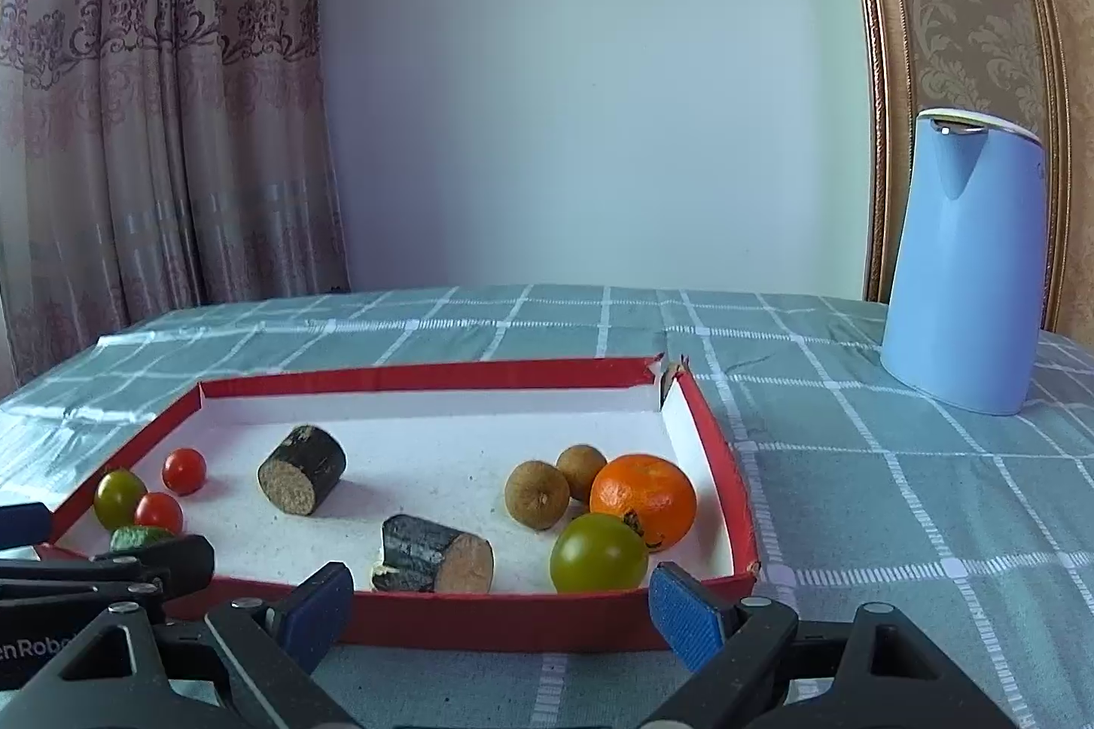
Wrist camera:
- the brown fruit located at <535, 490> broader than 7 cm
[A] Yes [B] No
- [B] No
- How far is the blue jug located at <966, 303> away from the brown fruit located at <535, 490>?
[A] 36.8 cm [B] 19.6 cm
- [A] 36.8 cm
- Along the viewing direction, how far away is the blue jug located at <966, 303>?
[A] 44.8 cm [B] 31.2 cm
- [B] 31.2 cm
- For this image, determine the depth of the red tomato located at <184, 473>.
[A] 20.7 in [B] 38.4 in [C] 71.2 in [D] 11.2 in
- [D] 11.2 in
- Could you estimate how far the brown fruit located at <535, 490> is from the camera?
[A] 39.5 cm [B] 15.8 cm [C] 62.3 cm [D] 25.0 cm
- [D] 25.0 cm
